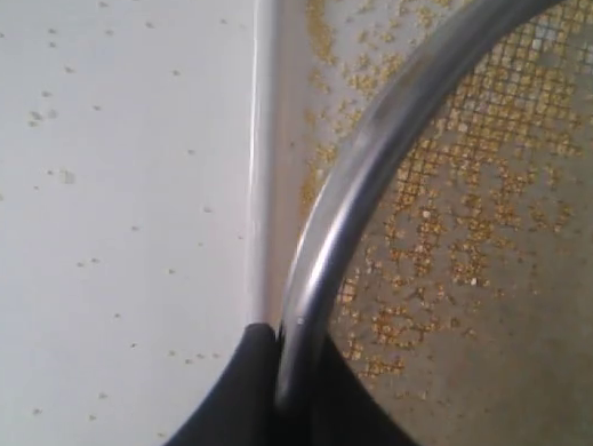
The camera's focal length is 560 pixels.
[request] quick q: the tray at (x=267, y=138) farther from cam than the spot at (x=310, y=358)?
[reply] Yes.
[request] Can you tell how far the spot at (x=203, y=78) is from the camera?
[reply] 192 mm.
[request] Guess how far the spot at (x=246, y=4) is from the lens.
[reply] 192 mm.
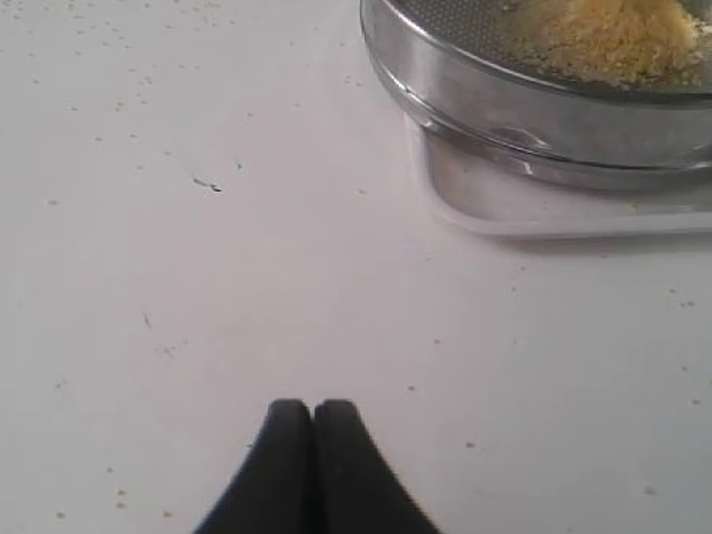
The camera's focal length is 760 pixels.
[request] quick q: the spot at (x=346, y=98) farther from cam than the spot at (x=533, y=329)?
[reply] Yes.
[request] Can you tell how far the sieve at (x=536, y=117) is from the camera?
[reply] 277 mm.
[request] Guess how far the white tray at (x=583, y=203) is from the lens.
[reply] 309 mm.
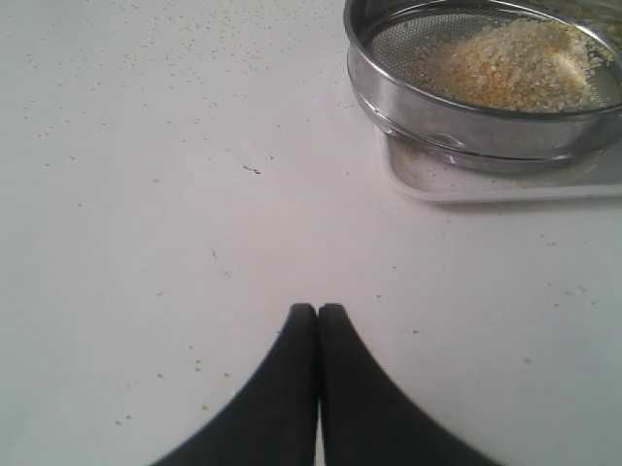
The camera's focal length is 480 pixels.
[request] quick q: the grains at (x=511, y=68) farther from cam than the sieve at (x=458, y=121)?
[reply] Yes.
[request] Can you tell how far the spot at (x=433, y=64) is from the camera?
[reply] 348 mm.
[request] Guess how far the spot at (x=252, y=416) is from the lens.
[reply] 70 mm.
